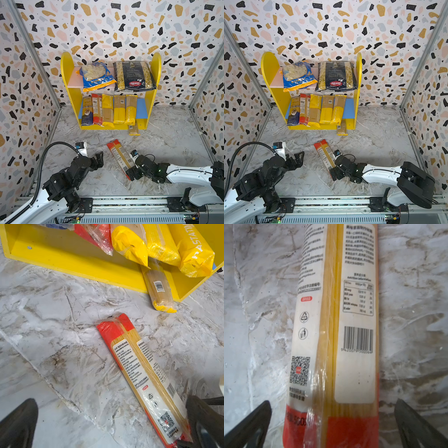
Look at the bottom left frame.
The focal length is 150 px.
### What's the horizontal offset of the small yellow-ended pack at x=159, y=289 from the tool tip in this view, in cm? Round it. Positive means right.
14

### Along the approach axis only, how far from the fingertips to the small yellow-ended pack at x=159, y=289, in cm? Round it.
35

